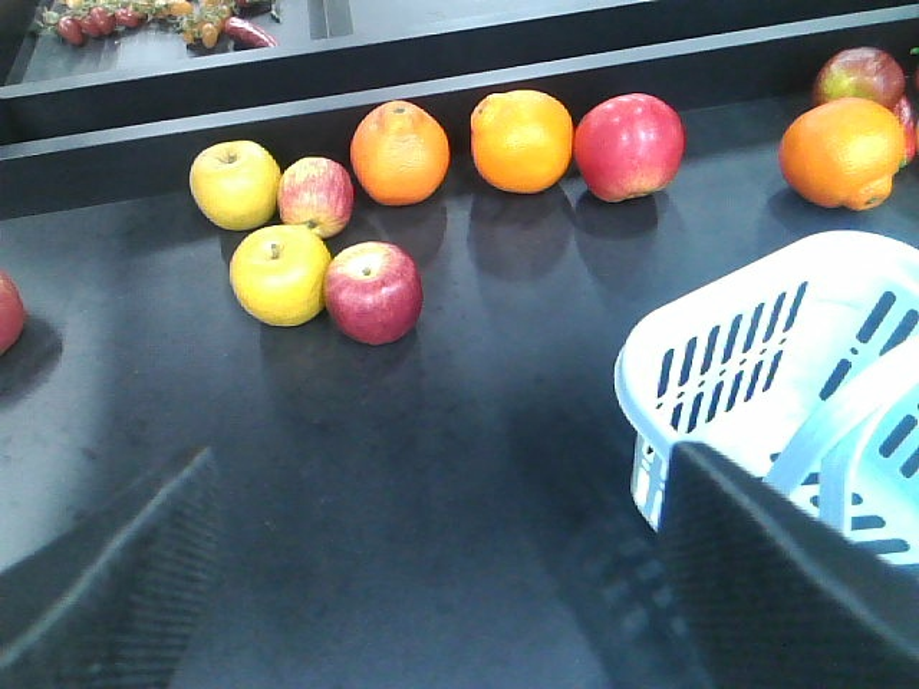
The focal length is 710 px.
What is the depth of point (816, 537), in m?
0.088
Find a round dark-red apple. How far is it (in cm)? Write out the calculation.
Position in the image: (375, 294)
Opposite edges: (374, 241), (374, 343)
Size in the image = 343 - 241 = 102 px
Real size ≈ 7.9 cm
Depth = focal length · real size / size in the image = 710 · 7.9 / 102 = 55.0 cm
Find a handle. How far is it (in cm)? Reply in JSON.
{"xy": [866, 398], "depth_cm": 24.0}
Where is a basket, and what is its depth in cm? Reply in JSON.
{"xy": [783, 365], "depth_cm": 47.4}
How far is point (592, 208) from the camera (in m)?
0.663
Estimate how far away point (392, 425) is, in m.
0.524
